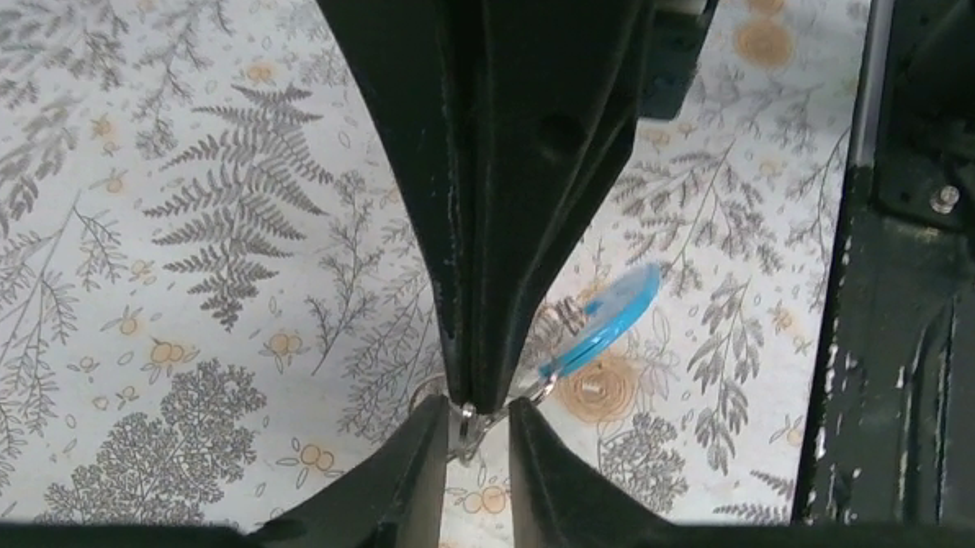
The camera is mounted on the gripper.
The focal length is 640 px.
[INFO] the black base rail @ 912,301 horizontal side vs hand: Right
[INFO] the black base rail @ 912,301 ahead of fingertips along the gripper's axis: 15.0 cm
